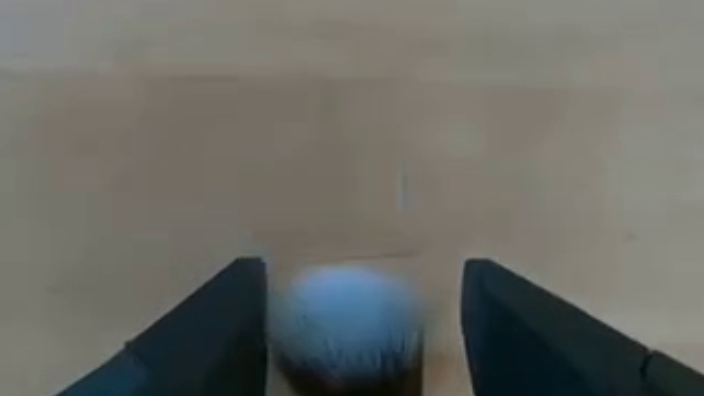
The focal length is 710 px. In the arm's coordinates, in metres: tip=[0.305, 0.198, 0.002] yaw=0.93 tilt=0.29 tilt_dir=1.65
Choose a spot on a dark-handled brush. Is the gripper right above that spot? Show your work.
Dark-handled brush: pixel (353, 351)
Where the gripper would land: (379, 295)
Error right in the image: about -0.005 m
Error up in the image: about -0.006 m
Image right, in the arm's axes = (cos(yaw), sin(yaw)) = (cos(0.93), sin(0.93)) = (0.598, 0.802)
Image up, in the arm's axes = (-sin(yaw), cos(yaw)) = (-0.802, 0.598)
Move = error right * image right + error up * image up = -0.005 * (0.598, 0.802) + (-0.006) * (-0.802, 0.598) = (0.002, -0.008) m
Goal = tip + move = (0.305, 0.198) + (0.002, -0.008) = (0.307, 0.190) m
Length of the move = sqrt(0.002^2 + (-0.008)^2) = 0.008 m
Lined up (within 0.02 m)? 0.008 < 0.02, so yes
